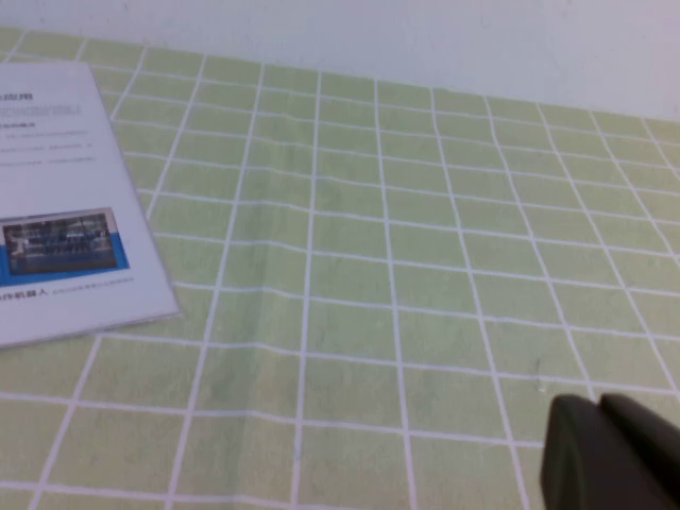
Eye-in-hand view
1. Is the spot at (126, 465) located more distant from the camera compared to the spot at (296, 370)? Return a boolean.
False
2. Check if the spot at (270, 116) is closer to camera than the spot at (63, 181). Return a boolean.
False
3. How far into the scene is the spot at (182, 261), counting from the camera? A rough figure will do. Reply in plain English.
Roughly 35 centimetres from the viewpoint.
